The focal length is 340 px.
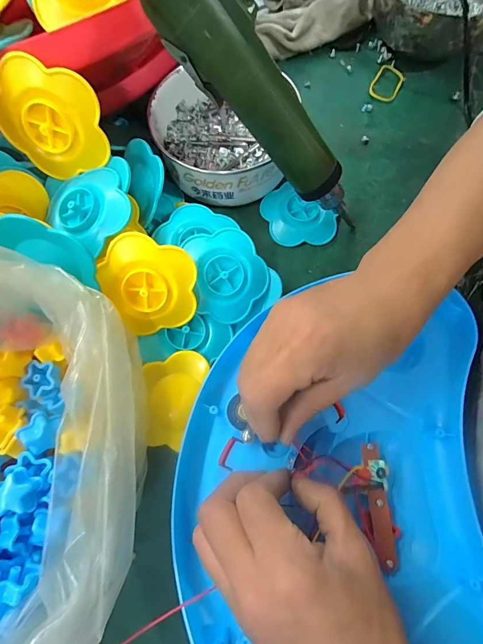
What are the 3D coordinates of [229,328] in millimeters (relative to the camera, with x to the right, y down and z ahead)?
(-11, 7, 300)

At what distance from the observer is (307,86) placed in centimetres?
41.3

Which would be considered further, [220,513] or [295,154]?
[295,154]

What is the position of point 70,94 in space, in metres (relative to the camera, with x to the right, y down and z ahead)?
(-0.120, -0.160, 0.242)

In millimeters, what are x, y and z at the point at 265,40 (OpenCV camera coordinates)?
(28, -332, 409)

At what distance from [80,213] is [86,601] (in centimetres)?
25.4

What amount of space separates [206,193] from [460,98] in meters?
0.32

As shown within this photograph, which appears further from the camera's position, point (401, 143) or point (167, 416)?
point (401, 143)

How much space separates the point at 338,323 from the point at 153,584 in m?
0.24

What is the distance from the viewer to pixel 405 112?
0.40 m

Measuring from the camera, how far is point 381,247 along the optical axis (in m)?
0.22

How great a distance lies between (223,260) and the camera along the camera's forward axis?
0.29 meters

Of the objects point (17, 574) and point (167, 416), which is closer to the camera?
point (17, 574)

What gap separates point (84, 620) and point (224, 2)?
1.153 ft

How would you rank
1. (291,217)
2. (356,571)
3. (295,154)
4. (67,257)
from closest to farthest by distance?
1. (356,571)
2. (67,257)
3. (295,154)
4. (291,217)

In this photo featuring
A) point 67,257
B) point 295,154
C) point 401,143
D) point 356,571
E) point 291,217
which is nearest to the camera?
point 356,571

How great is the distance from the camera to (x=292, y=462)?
0.24 metres

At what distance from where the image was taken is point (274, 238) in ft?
1.13

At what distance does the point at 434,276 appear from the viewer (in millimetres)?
194

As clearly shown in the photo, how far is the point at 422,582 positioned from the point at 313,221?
308 mm

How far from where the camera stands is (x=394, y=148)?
15.21 inches

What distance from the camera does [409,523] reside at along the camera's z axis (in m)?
0.23

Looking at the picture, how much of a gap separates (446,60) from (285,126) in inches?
11.82
